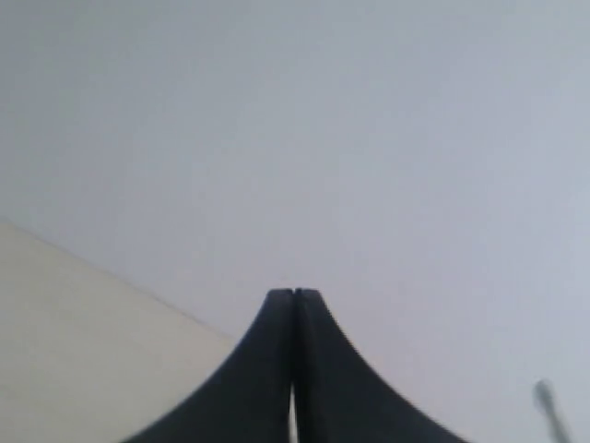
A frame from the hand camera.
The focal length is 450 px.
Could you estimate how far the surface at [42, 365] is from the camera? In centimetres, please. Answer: The camera is 44.6 cm from the surface at [42, 365].
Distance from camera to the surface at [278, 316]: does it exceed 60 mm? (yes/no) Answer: Yes.
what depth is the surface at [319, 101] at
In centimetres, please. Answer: About 64.6 cm.
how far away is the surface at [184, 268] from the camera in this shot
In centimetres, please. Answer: The depth is 68.5 cm.
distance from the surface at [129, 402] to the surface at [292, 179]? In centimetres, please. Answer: Roughly 35.3 cm.
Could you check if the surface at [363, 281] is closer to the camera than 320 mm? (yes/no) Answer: No.
